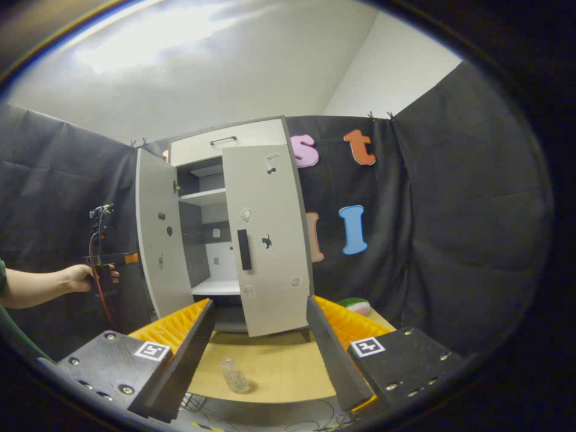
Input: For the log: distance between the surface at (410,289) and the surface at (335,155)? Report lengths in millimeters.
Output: 1151 millimeters
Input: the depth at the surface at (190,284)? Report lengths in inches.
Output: 26.8 inches
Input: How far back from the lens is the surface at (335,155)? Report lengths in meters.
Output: 1.108 meters
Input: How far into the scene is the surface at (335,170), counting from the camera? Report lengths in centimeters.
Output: 110.0 centimeters
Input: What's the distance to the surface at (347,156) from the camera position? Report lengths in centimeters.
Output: 111.3 centimeters
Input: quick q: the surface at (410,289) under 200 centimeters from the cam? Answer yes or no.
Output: yes
